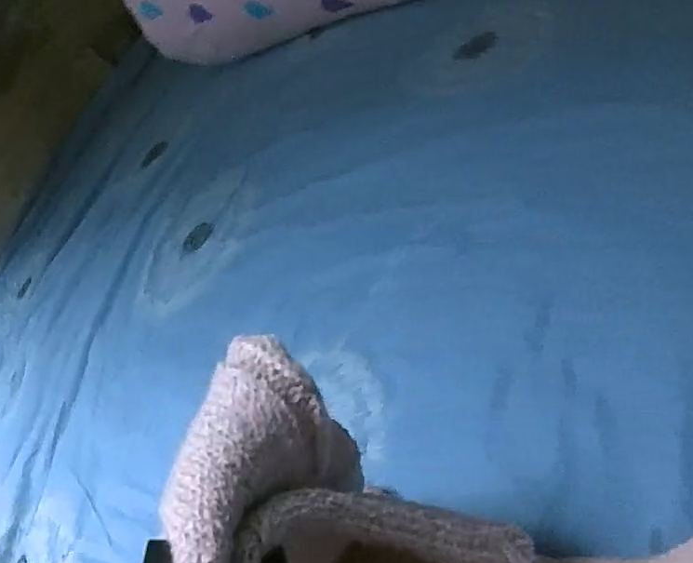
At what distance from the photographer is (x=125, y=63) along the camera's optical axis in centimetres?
141.6

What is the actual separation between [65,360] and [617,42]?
2.240 ft

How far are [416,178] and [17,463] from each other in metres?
0.517

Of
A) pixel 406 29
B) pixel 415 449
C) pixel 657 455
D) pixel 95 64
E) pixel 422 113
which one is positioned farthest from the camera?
pixel 95 64

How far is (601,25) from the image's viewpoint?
1.472 ft

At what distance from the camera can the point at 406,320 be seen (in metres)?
0.362

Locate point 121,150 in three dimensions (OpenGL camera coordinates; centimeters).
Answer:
(-43.2, 27.9, -107.2)

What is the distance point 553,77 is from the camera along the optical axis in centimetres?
43.9

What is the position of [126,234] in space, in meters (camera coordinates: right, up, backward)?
(-0.296, 0.071, -0.750)

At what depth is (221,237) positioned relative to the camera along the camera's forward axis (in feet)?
1.891

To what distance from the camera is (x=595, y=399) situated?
10.19 inches

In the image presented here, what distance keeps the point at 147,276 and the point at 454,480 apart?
18.45 inches

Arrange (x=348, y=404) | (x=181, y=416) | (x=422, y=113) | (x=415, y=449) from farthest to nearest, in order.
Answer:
1. (x=422, y=113)
2. (x=181, y=416)
3. (x=348, y=404)
4. (x=415, y=449)

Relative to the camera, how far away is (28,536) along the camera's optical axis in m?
0.428

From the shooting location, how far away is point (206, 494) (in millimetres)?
102

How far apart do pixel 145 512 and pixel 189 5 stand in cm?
75.5

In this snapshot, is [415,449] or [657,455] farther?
[415,449]

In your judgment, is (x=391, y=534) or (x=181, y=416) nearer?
(x=391, y=534)

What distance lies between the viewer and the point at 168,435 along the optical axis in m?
0.422

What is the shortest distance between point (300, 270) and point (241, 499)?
14.17 inches

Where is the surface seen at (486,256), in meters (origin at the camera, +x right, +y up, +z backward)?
(0.089, 0.018, -0.359)

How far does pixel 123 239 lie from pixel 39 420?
278 mm

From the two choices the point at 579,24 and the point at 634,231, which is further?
the point at 579,24
